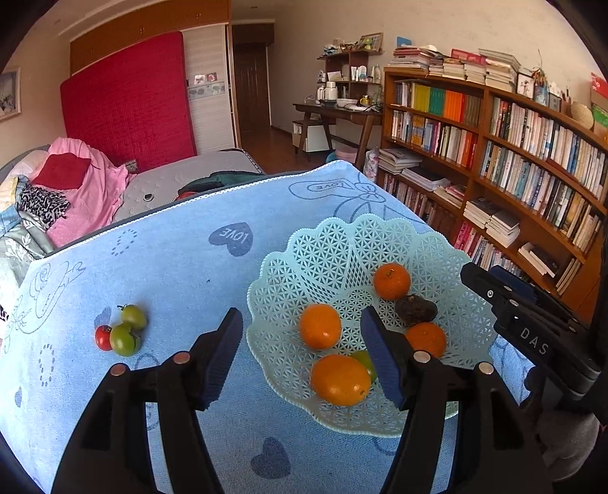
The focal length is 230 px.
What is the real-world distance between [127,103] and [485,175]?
3406 millimetres

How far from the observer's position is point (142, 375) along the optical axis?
0.062 metres

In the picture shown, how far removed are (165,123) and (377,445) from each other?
3080 millimetres

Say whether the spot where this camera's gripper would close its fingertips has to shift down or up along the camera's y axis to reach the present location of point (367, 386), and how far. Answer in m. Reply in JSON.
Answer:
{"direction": "down", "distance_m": 0.054}

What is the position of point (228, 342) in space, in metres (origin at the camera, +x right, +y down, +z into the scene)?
(-0.032, 0.039, 0.092)

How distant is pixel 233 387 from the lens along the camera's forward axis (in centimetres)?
17.0

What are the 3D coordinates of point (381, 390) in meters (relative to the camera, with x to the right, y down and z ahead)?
(0.062, 0.110, 0.152)

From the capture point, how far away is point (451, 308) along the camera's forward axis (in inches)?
7.52

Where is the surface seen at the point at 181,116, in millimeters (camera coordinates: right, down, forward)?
(-1430, -1596, 2171)

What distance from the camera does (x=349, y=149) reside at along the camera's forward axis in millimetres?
2082

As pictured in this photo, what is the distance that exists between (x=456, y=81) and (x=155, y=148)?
9.755 ft

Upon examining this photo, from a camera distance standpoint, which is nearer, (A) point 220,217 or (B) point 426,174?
(A) point 220,217

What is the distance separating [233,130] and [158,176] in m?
1.711

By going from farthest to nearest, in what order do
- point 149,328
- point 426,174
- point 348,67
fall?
1. point 348,67
2. point 426,174
3. point 149,328

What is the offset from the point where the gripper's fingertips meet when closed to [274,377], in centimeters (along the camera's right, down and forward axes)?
(-1.7, 4.6, 0.3)

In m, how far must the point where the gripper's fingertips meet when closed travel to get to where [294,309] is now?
0.084

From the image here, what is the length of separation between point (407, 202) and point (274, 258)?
1637mm

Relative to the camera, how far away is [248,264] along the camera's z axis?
27.7 centimetres

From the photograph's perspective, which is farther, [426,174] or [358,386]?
[426,174]

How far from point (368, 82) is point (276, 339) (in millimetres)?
2188

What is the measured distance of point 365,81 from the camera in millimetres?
1598

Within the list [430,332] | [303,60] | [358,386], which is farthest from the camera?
[303,60]

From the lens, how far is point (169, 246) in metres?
0.308

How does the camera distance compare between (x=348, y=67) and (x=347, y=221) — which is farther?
(x=348, y=67)

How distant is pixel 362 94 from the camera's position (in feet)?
5.879

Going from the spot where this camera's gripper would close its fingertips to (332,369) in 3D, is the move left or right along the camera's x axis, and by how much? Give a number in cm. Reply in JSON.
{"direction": "right", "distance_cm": 2.0}

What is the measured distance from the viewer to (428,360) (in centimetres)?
7.0
